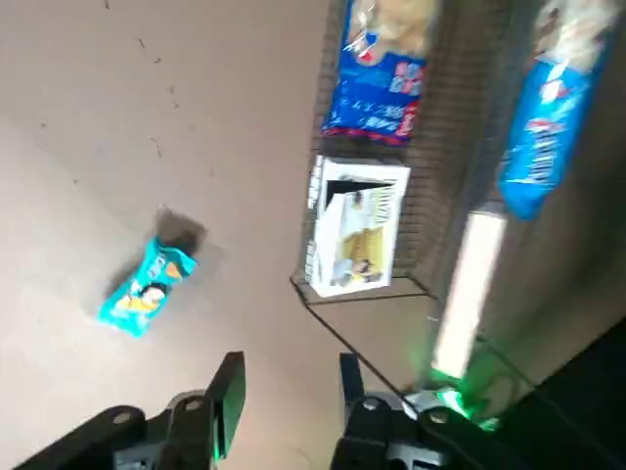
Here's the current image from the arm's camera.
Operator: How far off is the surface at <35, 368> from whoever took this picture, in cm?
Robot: Close to 43.5 centimeters.
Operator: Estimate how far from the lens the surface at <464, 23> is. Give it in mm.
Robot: The depth is 433 millimeters.
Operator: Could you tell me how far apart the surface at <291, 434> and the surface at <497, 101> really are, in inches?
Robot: Around 22.8 inches.
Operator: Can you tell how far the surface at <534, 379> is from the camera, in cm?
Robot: 77.4 centimeters from the camera.
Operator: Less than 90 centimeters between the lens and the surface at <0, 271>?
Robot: yes
